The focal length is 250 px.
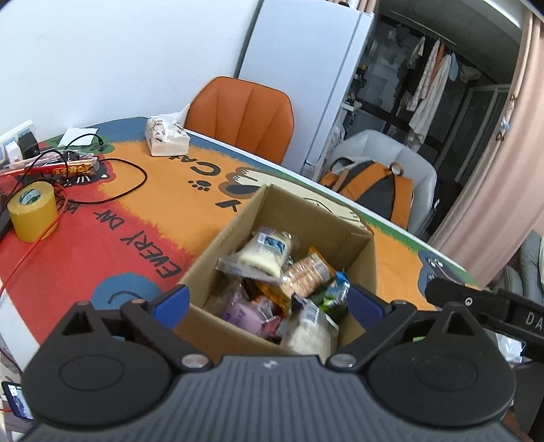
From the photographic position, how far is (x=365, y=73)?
8.552ft

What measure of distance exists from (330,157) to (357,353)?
3.374 ft

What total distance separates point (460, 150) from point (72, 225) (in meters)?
3.245

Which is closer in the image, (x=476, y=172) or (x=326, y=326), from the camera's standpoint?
(x=326, y=326)

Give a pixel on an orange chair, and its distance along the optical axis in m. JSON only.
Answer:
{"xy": [241, 116], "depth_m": 1.085}

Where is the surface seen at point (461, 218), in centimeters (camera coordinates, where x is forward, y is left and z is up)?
(138.7, -132.4, 5.6)

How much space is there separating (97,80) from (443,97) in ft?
11.553

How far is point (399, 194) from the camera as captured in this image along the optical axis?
0.838 metres

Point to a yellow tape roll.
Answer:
(32, 211)

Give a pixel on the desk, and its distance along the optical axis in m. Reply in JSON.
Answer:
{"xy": [102, 252], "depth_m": 0.274}

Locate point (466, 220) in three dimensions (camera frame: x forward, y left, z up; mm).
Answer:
(1380, -1377, 42)

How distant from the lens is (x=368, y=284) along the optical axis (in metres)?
0.245

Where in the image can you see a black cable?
[146, 175]

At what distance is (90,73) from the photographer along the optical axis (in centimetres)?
47.9

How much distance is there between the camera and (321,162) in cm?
126.9

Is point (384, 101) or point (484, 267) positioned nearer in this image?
point (484, 267)

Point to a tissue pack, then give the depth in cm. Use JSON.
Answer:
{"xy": [166, 136], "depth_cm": 49.8}

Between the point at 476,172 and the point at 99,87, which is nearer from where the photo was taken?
the point at 99,87

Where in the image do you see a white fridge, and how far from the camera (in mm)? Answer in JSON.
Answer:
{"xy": [306, 75], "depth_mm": 1029}

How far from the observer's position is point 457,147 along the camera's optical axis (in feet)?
7.536

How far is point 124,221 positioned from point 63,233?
0.099 metres

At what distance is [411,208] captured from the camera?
86.1 centimetres

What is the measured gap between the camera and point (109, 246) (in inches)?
11.22
